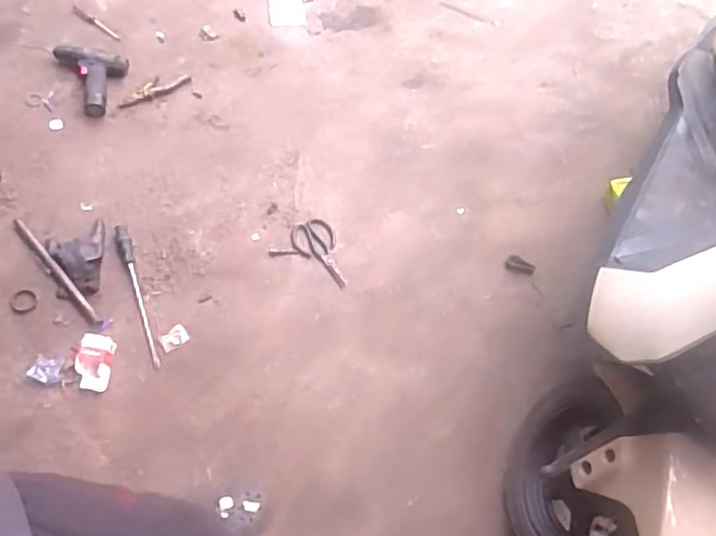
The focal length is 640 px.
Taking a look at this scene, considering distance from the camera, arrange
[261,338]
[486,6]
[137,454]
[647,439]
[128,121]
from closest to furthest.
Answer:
[647,439] → [137,454] → [261,338] → [128,121] → [486,6]

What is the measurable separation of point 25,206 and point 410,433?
1.046 meters

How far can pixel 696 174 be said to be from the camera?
4.329 feet

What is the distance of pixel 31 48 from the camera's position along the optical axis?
176.4 centimetres

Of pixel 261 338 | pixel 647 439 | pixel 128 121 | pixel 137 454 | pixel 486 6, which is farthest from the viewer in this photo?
pixel 486 6

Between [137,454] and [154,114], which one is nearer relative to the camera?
[137,454]

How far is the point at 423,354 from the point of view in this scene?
1.427 meters

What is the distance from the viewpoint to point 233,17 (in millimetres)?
1890

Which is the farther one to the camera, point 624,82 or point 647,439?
point 624,82

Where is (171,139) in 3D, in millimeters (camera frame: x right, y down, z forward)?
(-485, -334, 1660)

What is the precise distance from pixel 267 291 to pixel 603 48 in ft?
4.011

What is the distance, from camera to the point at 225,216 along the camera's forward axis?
1557 millimetres

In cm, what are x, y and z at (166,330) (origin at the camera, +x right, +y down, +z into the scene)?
(-42.0, 13.7, 140.0)

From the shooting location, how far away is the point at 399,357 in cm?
142.1

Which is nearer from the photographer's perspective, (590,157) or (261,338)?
(261,338)

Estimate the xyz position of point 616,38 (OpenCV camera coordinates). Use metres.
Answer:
(0.759, -0.674, 1.875)

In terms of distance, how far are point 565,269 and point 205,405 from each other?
0.904 m

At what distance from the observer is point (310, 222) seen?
1.550 m

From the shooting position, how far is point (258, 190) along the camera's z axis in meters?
1.595

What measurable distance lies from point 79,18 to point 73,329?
1.003 meters

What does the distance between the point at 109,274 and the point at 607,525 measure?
1.141 meters

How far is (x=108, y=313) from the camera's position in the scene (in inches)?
55.65

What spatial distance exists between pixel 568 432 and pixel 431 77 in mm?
1037
